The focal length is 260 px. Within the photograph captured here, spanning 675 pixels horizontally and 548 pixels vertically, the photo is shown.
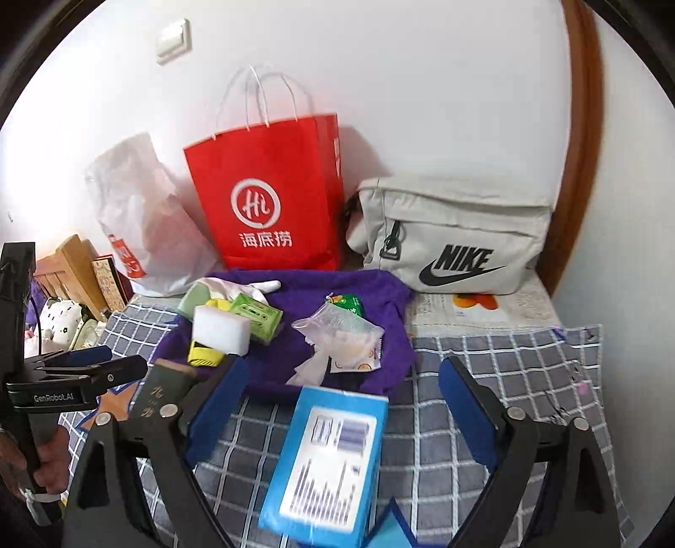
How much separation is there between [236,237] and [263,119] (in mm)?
226

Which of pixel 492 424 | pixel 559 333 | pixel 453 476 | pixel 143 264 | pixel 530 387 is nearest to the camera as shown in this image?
pixel 492 424

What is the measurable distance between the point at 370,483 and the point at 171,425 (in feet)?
0.618

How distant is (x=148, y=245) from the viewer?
1.140 feet

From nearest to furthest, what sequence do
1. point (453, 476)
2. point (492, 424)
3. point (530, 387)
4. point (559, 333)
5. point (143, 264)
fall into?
point (492, 424), point (453, 476), point (530, 387), point (559, 333), point (143, 264)

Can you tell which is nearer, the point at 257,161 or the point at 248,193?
the point at 257,161

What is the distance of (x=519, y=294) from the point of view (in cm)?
40.4

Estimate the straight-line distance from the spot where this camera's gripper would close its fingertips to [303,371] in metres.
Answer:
0.200

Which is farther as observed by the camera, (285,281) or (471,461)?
(285,281)

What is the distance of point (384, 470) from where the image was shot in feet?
0.738

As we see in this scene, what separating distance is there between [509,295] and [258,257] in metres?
0.461

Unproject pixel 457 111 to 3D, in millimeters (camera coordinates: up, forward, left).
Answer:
(308, 346, -201)

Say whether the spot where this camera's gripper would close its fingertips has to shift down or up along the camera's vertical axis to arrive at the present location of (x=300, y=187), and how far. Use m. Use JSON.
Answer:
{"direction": "up", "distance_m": 0.178}

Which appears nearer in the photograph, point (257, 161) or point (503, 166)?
point (257, 161)

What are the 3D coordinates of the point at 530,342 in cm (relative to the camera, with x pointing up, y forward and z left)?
(-8.6, 32.2, -29.3)

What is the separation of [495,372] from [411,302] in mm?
177

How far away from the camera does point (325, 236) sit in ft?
1.323

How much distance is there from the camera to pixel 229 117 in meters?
0.380

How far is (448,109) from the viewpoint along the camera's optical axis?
1.140ft

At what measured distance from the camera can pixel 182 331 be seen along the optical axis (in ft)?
1.144

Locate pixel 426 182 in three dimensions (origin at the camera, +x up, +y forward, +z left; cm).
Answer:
(15.8, 35.6, -12.6)

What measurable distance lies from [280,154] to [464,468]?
1.466ft

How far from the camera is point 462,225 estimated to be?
35.0 centimetres

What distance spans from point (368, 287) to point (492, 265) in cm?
20.5

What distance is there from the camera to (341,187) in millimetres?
432

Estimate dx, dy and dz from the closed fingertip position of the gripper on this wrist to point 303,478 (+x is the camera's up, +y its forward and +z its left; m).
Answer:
(-0.131, 0.051, 0.036)

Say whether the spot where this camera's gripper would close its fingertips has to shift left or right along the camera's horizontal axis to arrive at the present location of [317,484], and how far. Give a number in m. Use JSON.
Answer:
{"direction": "left", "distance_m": 0.023}
